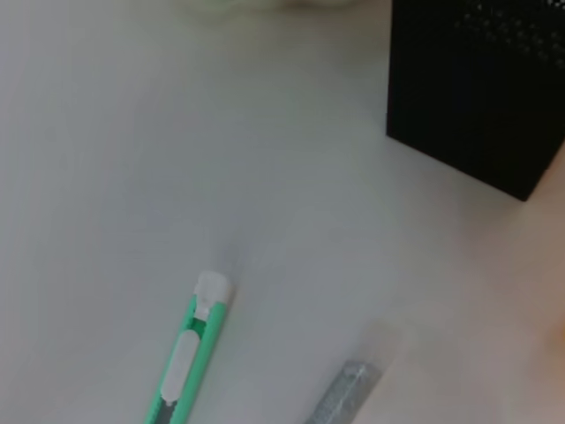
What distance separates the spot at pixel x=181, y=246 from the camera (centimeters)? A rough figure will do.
About 26 cm
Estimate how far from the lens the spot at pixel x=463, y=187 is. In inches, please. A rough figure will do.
About 10 in
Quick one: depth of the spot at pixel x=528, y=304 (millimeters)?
About 224 mm
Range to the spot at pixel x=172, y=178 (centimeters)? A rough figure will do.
About 27 cm
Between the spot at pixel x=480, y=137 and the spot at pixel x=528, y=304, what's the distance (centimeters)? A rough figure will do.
About 7 cm
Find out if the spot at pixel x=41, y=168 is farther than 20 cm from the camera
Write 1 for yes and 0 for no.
1
